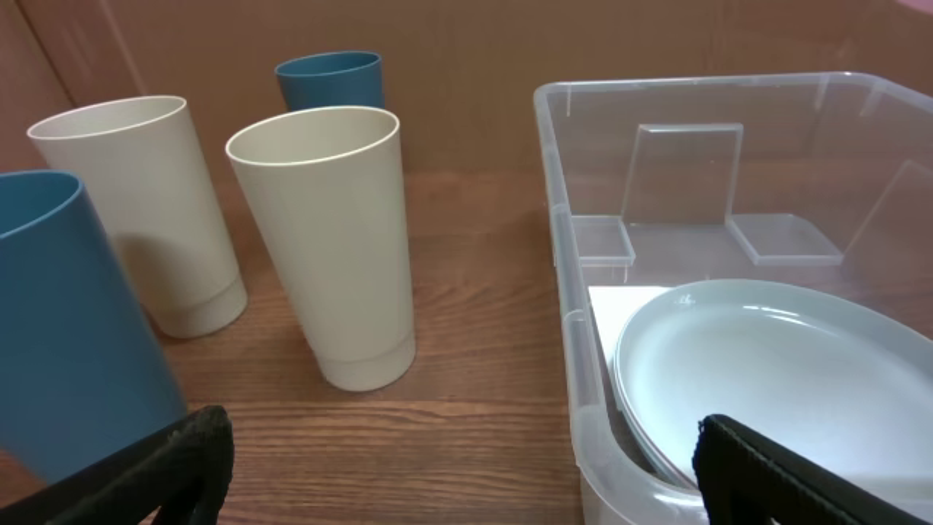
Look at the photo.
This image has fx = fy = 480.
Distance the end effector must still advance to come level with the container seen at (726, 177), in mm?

356mm

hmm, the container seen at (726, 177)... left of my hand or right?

right

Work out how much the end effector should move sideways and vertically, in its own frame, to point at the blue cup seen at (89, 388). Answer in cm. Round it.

18cm left / 8cm down

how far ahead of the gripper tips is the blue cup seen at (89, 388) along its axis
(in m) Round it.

0.10m

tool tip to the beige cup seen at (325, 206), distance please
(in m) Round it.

0.16m

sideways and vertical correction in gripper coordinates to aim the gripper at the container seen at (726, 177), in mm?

239mm right / 47mm down

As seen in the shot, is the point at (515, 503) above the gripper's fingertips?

no

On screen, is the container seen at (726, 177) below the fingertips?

no

